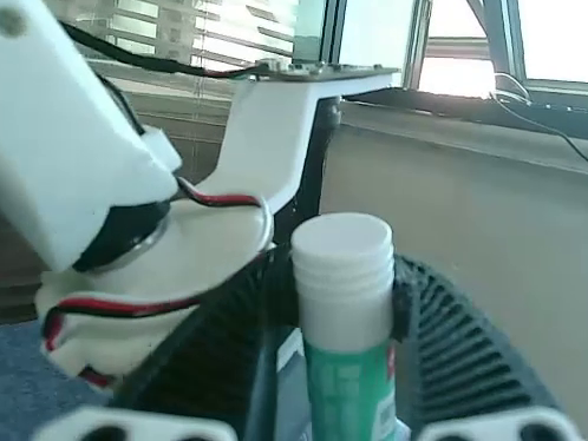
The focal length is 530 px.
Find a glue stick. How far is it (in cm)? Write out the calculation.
Pixel: (341, 249)
Edge pixels: (302, 328), (391, 326)
Size in pixels = √((391 - 302)² + (328 - 326)²) = 89 px
Real size ≈ 2.0 cm
Depth = focal length × real size / size in pixels = 530 × 2.0 / 89 = 11.9 cm
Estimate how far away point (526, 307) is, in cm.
54.8
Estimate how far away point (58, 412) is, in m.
0.434
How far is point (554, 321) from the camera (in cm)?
52.3
